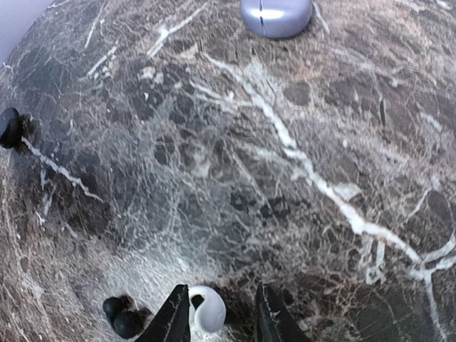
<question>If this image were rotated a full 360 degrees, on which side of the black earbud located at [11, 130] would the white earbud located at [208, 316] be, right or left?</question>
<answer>right</answer>
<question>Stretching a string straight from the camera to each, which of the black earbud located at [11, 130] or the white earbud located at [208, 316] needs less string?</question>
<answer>the white earbud</answer>
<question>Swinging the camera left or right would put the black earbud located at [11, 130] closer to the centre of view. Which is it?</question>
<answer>left</answer>
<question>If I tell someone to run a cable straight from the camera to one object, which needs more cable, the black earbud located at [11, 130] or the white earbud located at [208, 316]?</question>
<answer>the black earbud</answer>
